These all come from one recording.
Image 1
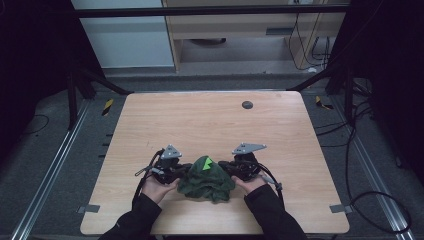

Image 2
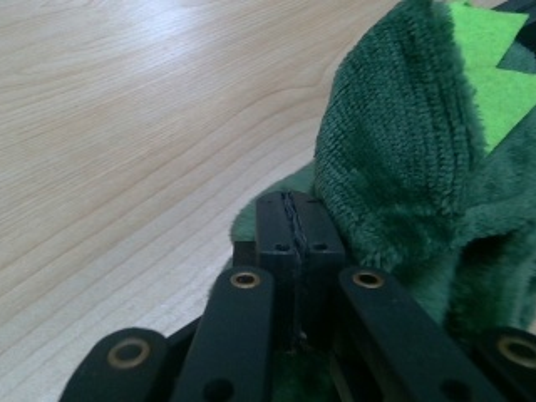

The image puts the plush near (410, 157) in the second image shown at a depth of 9 centimetres.
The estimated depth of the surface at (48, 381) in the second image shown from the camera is 13 centimetres.
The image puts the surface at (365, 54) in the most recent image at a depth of 9 centimetres.
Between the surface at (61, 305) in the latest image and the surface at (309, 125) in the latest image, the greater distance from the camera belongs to the surface at (309, 125) in the latest image.
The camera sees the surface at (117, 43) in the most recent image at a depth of 22 centimetres.
